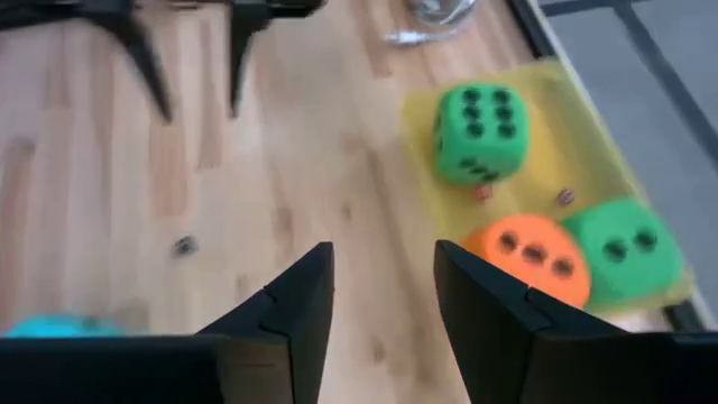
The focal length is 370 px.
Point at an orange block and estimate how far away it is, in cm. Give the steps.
Pixel: (524, 242)
Edge pixels: (492, 225), (590, 281)
Size in pixels = √((590 - 492)² + (281 - 225)²) = 113 px
Real size ≈ 8.4 cm
Distance = focal length · real size / size in pixels = 370 · 8.4 / 113 = 27.5 cm
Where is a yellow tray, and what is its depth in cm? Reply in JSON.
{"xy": [574, 162], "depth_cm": 41.2}
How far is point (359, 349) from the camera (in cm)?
34.7
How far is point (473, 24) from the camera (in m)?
0.489
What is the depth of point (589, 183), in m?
0.402
